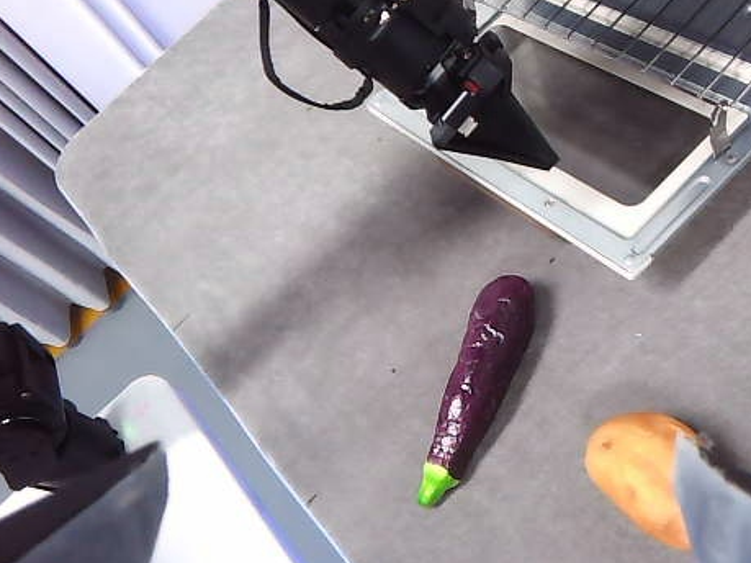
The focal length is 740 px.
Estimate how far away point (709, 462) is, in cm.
12.1
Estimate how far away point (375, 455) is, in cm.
52.8
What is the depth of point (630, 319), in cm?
50.5
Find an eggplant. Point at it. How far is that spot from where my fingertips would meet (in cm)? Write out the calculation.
Where the fingertips would meet: at (431, 460), depth: about 13.4 cm
Eggplant: at (483, 355), depth: about 49.2 cm
Forward = object depth - fingertip depth = 49.2 - 13.4 = 35.8 cm
Right of the fingertips: about 3.5 cm
Down from the fingertips: about 0.0 cm
Straight-line distance = sqrt(forward^2 + right^2 + down^2) = sqrt(35.8^2 + 3.5^2 + 0.0^2) = 36.0 cm
